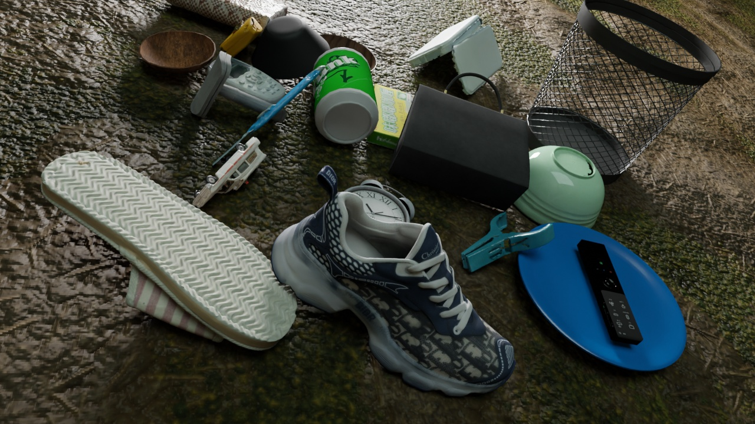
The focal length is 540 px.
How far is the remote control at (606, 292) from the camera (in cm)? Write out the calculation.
Opposite edges: (587, 240), (628, 344)
True size across the line of sight ≈ 13.6 cm
Apparent size = √((628 − 587)² + (344 − 240)²) = 112 px
Depth = focal length × true size / apparent size = 540 × 13.6 / 112 = 65.6 cm
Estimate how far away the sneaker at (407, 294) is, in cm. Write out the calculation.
Opposite edges: (308, 215), (508, 378)
True size across the line of sight ≈ 24.8 cm
Apparent size = √((508 − 308)² + (378 − 215)²) = 258 px
Depth = focal length × true size / apparent size = 540 × 24.8 / 258 = 51.9 cm
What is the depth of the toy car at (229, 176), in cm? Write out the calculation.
Opposite edges: (259, 142), (195, 206)
True size across the line of sight ≈ 10.7 cm
Apparent size = √((259 − 195)² + (206 − 142)²) = 91 px
Depth = focal length × true size / apparent size = 540 × 10.7 / 91 = 63.5 cm
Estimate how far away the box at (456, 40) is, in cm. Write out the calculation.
Opposite edges: (412, 66), (479, 16)
True size across the line of sight ≈ 15.8 cm
Apparent size = √((479 − 412)² + (66 − 16)²) = 84 px
Depth = focal length × true size / apparent size = 540 × 15.8 / 84 = 101.6 cm
